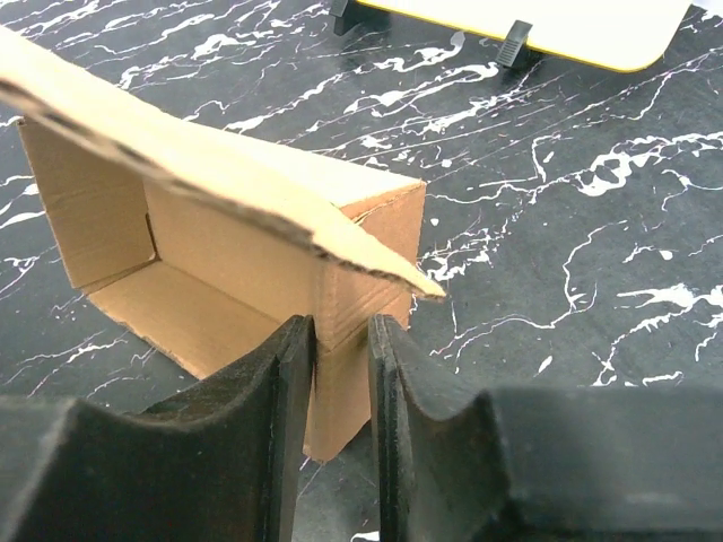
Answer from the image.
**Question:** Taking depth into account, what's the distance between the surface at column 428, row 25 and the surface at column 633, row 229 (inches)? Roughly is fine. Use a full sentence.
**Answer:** The Euclidean distance from the surface at column 428, row 25 to the surface at column 633, row 229 measures 10 inches.

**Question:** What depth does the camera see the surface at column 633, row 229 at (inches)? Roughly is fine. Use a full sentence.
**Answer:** The distance from the camera to the surface at column 633, row 229 is 10 inches.

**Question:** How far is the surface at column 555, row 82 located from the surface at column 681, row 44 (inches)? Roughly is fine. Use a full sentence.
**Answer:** In the real scene, the surface at column 555, row 82 and the surface at column 681, row 44 are separated by 4 inches, point to point.

